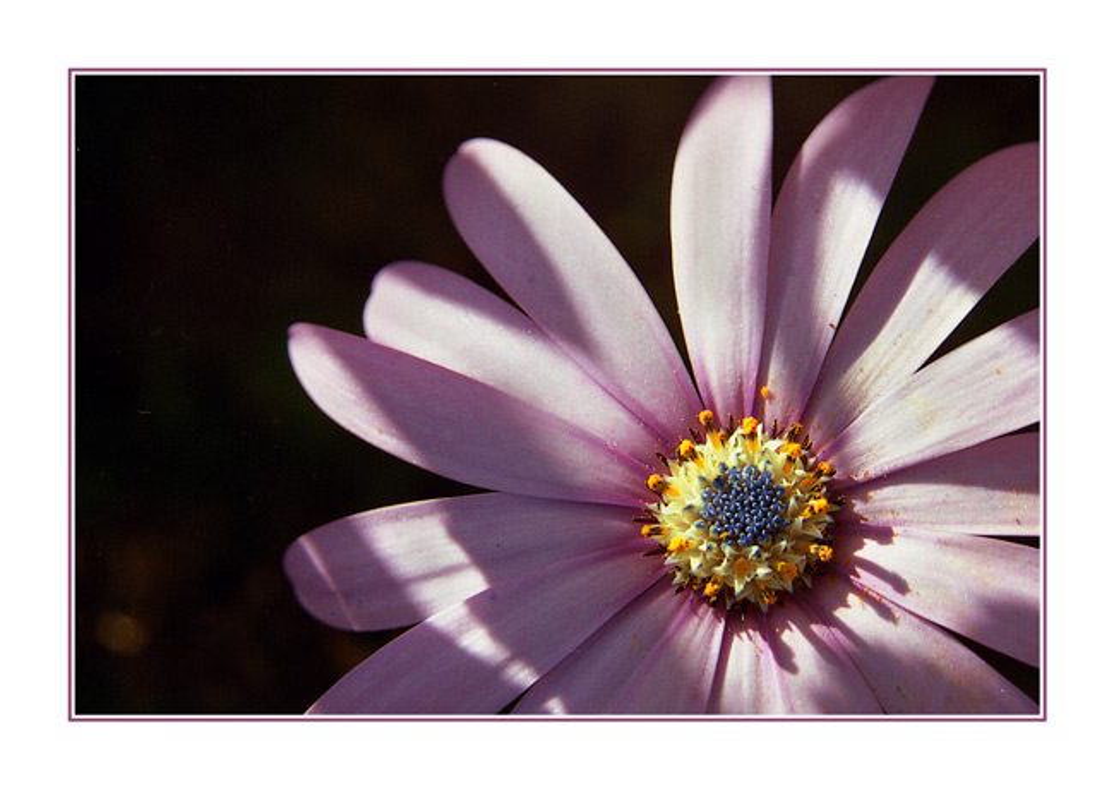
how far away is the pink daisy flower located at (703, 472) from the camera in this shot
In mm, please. 140 millimetres
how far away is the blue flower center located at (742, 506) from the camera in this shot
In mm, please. 136 millimetres
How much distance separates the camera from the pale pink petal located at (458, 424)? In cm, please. 13.6 centimetres
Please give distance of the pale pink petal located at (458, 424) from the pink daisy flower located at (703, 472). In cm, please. 2.2 centimetres
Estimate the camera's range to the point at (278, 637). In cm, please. 15.0 centimetres
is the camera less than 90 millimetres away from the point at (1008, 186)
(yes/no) No
